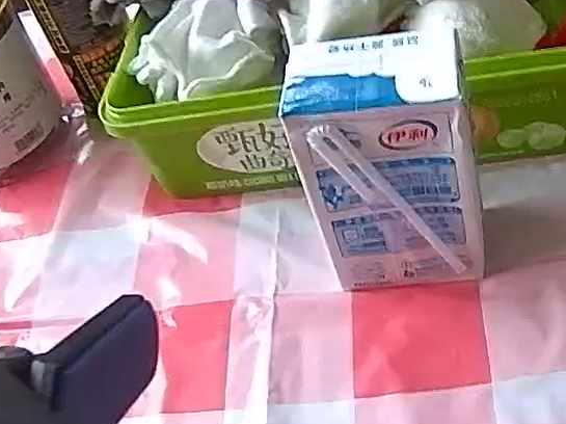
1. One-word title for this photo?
Tabletop
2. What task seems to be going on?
Possibly reaching for a drink carton.
3. Judging by the image, how wide do you think the milk carton located at 388,158 is? Answer in cm.
6.3cm.
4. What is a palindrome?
A palindrome is a word or phrase that reads the same forwards and backwards.
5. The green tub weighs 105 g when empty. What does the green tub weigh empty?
The green tub weighs 105 g when empty.
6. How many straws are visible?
Just one.
